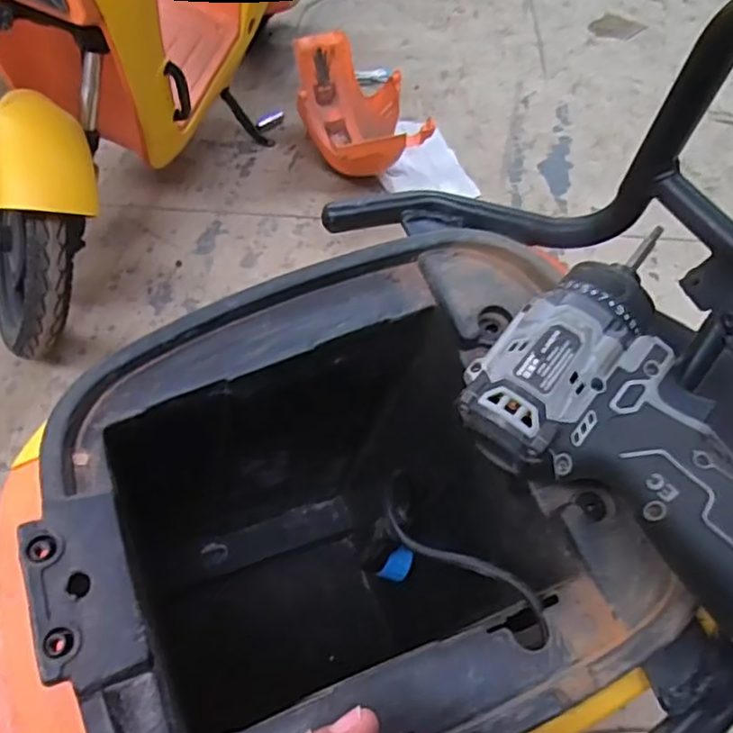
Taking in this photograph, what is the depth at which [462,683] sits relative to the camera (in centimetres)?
28.0

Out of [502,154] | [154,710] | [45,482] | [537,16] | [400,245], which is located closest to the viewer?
[154,710]

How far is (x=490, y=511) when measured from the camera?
0.365m

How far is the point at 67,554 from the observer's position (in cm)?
29.1

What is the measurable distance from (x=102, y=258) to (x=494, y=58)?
1.323 metres

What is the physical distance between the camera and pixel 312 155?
5.196ft

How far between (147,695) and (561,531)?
7.98 inches

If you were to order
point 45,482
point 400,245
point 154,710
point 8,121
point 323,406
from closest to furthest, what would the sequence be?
point 154,710, point 45,482, point 400,245, point 323,406, point 8,121

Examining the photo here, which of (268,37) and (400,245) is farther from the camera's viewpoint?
(268,37)

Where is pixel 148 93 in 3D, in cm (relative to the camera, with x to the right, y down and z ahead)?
(-35.7, -44.6, 104.7)

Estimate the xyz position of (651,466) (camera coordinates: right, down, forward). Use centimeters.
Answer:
(12.0, 4.2, 27.1)

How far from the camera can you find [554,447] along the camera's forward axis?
28.1cm

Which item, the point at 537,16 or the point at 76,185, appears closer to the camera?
the point at 76,185

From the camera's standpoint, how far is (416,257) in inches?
14.86

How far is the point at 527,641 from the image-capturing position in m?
0.303

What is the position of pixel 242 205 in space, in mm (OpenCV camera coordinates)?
(-279, -362, 1445)

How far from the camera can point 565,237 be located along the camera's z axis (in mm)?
379

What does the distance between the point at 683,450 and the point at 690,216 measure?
120mm

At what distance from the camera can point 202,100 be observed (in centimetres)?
139.0

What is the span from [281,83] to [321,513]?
1.548 m

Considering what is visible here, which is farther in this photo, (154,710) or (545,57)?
(545,57)

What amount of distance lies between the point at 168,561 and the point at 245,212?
3.320 feet

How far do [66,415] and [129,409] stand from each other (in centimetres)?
3.1
